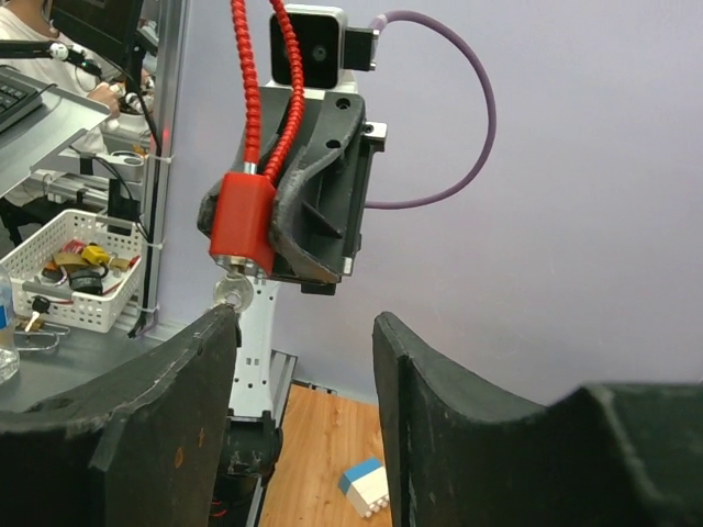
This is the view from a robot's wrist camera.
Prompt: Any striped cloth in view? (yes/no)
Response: no

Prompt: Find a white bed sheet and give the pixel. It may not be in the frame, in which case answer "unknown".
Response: unknown

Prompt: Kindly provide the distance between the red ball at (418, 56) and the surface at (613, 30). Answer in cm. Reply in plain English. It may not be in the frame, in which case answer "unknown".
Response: unknown

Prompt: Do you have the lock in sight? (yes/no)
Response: yes

